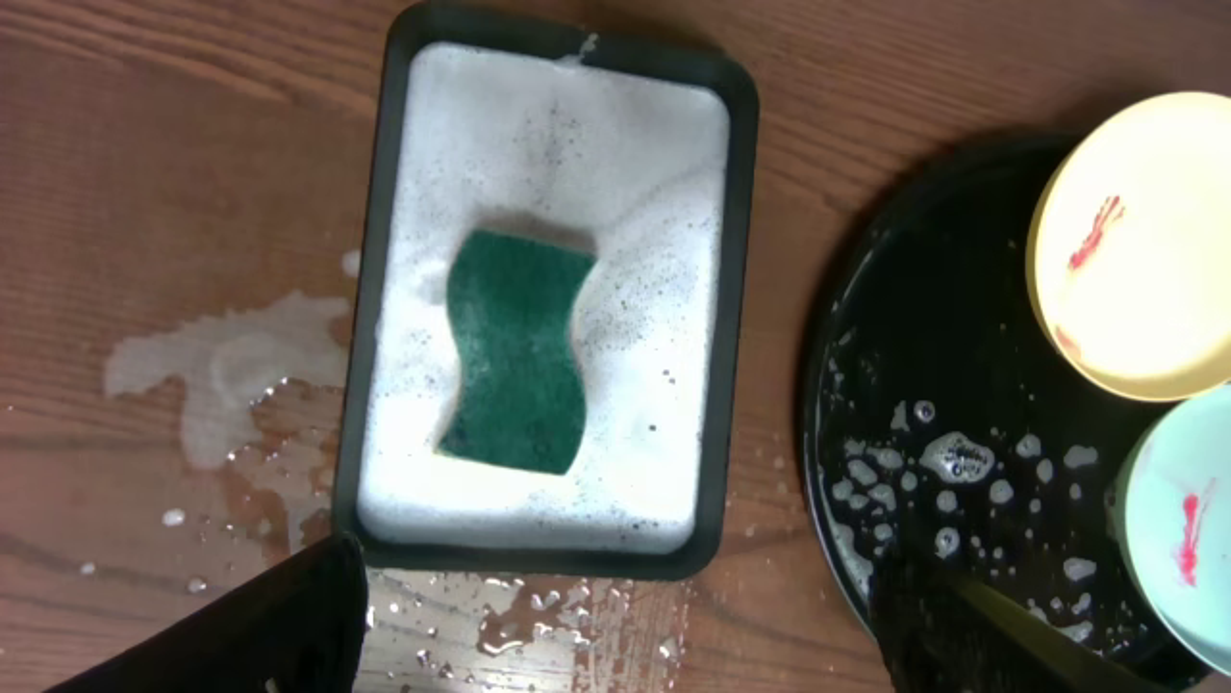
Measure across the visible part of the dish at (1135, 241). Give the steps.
Physical size ≈ 17.4 cm
Opposite edges: (1128, 108), (1128, 397)
Apparent size = 397 - 108 = 289 px
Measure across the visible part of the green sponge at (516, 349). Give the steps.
Physical size ≈ 11.2 cm
Opposite edges: (510, 466), (522, 237)
Apparent size = sqrt((522 - 510)^2 + (466 - 237)^2) = 229 px
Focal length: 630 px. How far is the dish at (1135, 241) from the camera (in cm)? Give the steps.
Depth = focal length * physical size / apparent size = 630 * 17.4 / 289 = 37.9 cm
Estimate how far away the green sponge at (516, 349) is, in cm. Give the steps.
Depth = focal length * physical size / apparent size = 630 * 11.2 / 229 = 30.8 cm
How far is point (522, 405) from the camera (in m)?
0.305
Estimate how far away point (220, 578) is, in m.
0.309
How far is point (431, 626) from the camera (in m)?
0.326
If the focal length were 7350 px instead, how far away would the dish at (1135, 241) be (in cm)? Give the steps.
Depth = focal length * physical size / apparent size = 7350 * 17.4 / 289 = 442.5 cm
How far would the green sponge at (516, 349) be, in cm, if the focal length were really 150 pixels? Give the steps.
Depth = focal length * physical size / apparent size = 150 * 11.2 / 229 = 7.3 cm
